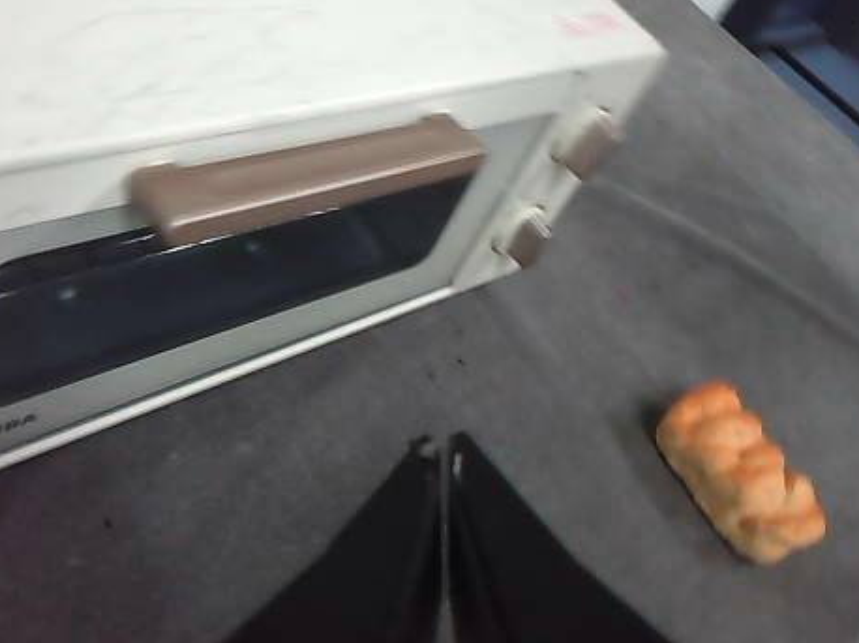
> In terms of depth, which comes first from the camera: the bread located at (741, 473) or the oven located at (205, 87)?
oven
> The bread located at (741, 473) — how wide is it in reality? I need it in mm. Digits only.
59
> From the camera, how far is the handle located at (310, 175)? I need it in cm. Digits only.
28.4
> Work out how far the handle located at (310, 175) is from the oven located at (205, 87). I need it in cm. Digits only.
4.4
